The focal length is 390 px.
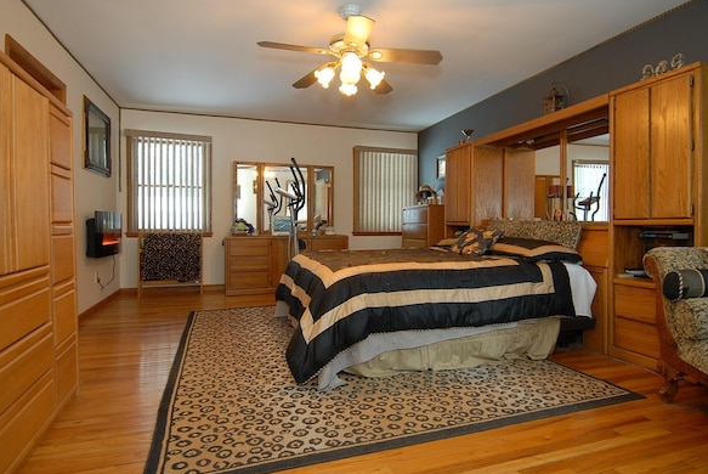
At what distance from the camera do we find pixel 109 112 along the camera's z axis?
16.3 ft

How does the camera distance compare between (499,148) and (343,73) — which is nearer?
(343,73)

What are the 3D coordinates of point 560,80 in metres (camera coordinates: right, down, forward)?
(2.08, -1.57, 4.00)

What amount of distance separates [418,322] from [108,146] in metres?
4.60

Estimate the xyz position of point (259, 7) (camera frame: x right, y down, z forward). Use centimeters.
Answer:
(-72, -173, 292)

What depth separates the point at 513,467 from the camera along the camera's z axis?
165 cm

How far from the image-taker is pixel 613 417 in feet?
6.79

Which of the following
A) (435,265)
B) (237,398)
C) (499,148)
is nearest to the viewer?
(237,398)

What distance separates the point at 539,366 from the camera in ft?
9.15

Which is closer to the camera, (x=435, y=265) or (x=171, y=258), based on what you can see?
(x=435, y=265)

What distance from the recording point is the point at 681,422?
6.64 ft

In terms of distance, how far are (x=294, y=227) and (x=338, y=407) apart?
3.17m

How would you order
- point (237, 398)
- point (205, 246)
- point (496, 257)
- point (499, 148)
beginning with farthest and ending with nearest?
point (205, 246) → point (499, 148) → point (496, 257) → point (237, 398)

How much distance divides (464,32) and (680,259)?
7.65 feet

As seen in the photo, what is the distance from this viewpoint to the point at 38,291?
175cm

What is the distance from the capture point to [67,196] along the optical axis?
211 cm

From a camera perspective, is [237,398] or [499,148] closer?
[237,398]

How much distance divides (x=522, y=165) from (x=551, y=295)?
83.5 inches

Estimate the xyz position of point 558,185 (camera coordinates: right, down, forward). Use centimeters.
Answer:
(200, -51, 392)

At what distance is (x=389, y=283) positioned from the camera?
2.50 metres

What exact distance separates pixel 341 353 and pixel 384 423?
49 cm

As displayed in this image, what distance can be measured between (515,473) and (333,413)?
0.88 meters

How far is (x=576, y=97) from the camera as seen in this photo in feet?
12.6
